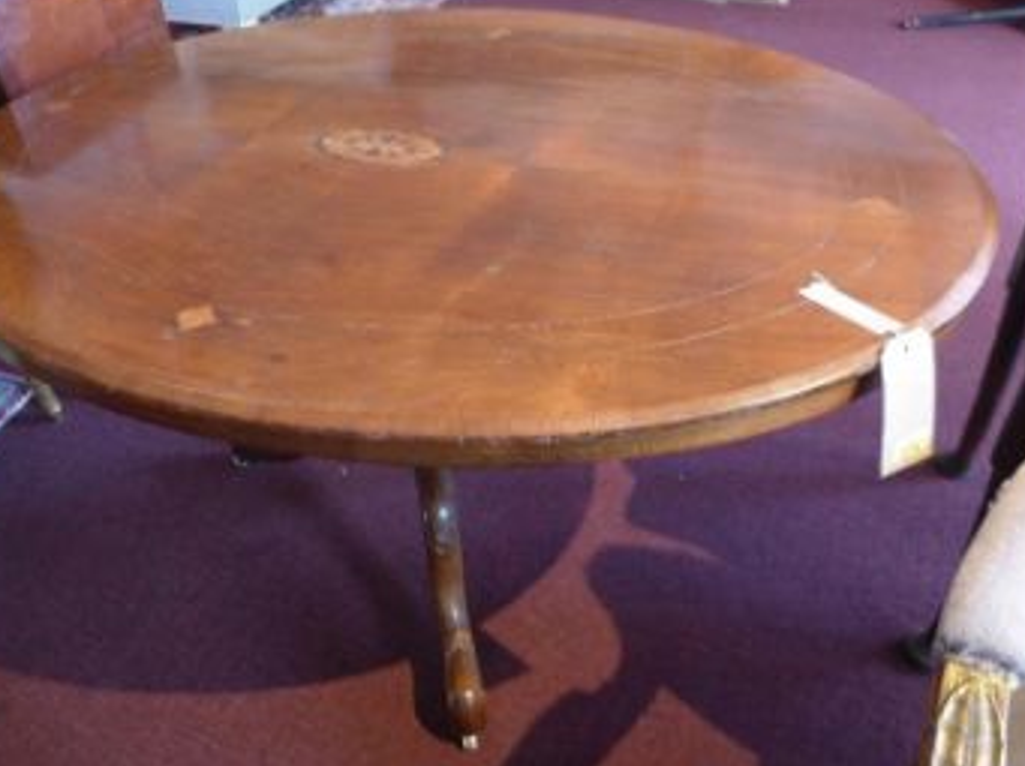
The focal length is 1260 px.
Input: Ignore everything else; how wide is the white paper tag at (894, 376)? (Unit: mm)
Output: around 64 millimetres
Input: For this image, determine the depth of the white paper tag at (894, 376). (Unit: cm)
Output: around 141.3 centimetres
